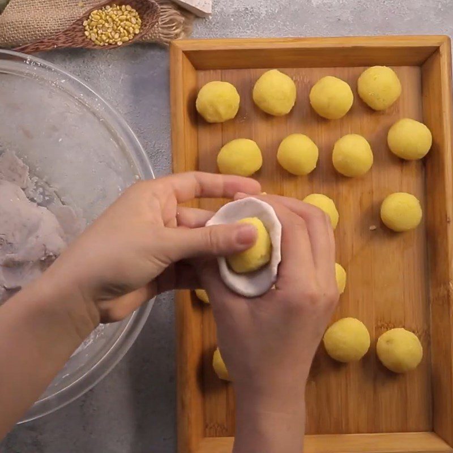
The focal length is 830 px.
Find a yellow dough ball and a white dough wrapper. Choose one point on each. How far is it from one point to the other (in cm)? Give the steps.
Yellow dough ball: at (253, 251), depth ≈ 56.2 cm
White dough wrapper: at (274, 230), depth ≈ 55.8 cm
Offset across the image ≈ 2.0 cm
Depth offset = 56.2 − 55.8 = 0.4 cm
Straight-line distance = √(offset across the image² + depth offset²) = √(2.0² + 0.4²) = 2.0 cm
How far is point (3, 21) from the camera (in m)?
0.71
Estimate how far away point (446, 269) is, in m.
0.68
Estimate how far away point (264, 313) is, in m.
0.56
